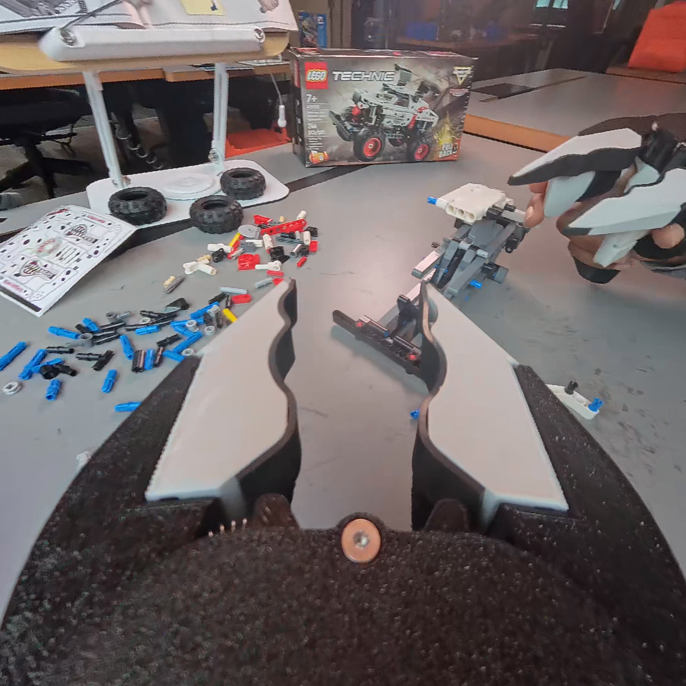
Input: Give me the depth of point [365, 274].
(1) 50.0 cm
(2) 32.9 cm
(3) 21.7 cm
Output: (2) 32.9 cm
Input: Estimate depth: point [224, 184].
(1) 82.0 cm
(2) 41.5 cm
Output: (2) 41.5 cm
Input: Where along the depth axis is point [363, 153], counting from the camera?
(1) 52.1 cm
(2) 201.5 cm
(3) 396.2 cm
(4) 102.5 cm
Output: (1) 52.1 cm
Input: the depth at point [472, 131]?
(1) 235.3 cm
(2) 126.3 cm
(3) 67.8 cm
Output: (3) 67.8 cm
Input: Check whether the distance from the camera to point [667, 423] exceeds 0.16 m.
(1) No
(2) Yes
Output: (2) Yes
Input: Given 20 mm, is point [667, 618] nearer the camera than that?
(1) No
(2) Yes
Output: (1) No
